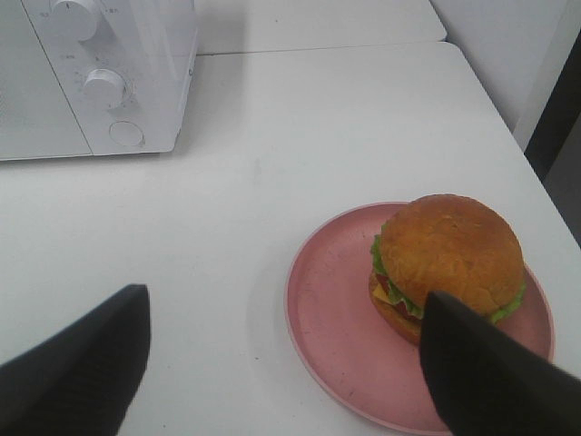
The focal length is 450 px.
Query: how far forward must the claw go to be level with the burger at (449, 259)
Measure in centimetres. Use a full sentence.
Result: Along the gripper's pointing direction, the burger at (449, 259) lies ahead of the fingertips by 15.3 cm.
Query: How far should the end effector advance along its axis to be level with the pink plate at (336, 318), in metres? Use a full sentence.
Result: The approach-axis offset between the TCP and the pink plate at (336, 318) is 0.197 m.
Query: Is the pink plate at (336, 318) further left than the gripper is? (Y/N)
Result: N
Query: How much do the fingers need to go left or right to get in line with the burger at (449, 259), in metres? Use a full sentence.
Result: The off-center distance of the burger at (449, 259) from the gripper centerline is 0.104 m to the right.
